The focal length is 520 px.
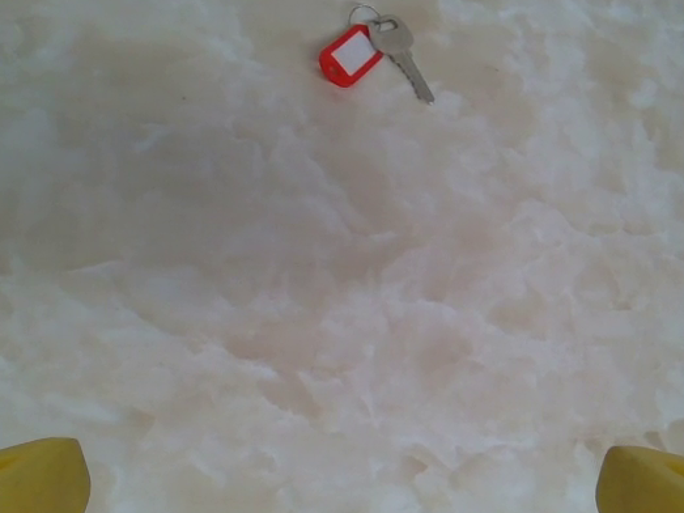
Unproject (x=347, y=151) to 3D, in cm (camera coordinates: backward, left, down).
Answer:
(-26.0, -0.3, -5.2)

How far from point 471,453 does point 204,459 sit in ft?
0.398

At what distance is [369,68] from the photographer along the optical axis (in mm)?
272

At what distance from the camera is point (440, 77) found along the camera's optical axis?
283 mm

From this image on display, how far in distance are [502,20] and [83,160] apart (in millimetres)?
241

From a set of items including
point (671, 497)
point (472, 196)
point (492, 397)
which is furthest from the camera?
point (472, 196)

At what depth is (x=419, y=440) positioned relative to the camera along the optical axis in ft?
0.762

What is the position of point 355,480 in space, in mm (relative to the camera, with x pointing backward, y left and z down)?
(-221, -6, 99)

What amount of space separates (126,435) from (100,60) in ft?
0.556

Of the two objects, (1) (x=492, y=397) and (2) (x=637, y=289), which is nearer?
(1) (x=492, y=397)

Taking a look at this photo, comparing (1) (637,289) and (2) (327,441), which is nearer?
(2) (327,441)

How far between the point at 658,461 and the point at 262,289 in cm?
17.6

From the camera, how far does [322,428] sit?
22.4 cm

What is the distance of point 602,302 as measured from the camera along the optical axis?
273 mm

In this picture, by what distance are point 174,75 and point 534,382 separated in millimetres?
230

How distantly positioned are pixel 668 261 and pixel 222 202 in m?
0.248

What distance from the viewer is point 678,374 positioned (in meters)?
0.274

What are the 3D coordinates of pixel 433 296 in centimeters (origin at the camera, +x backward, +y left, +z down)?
(-25.2, -4.5, 2.0)

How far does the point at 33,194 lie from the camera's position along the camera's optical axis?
0.721 feet

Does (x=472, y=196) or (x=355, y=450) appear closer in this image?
(x=355, y=450)

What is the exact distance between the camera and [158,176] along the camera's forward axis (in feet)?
0.769

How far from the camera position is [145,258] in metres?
0.224

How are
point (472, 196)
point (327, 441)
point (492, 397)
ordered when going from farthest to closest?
point (472, 196) > point (492, 397) > point (327, 441)
